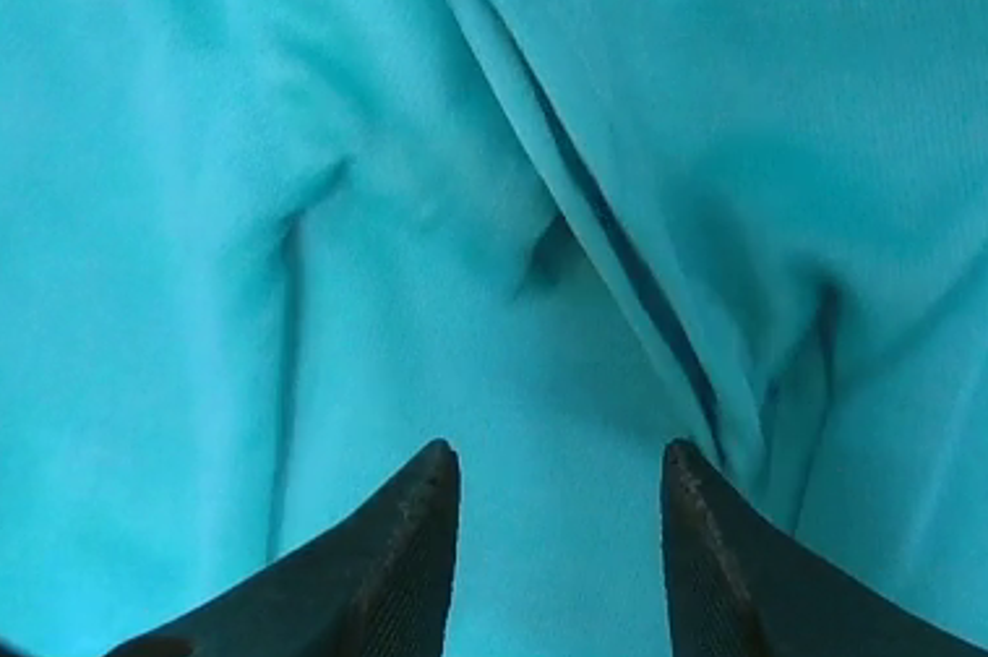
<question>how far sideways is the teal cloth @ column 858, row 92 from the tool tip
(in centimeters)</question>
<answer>right: 4.1</answer>
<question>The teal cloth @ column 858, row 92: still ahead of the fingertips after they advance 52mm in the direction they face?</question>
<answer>No</answer>
